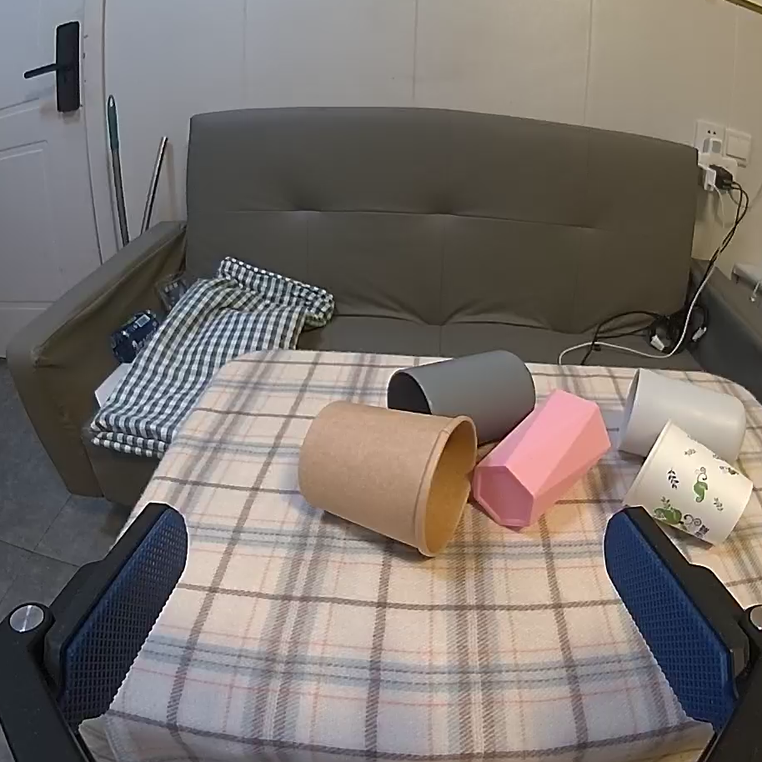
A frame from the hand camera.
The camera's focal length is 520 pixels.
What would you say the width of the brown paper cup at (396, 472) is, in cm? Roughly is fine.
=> Something like 7 centimetres.
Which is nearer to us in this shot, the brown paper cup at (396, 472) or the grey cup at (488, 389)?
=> The brown paper cup sits closer.
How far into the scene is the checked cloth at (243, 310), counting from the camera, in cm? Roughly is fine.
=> About 95 centimetres from the camera.
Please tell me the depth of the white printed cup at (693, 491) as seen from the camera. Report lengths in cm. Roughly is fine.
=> I'd say 29 centimetres.
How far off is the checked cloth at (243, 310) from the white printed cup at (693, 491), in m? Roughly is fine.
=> I get 0.84 metres.
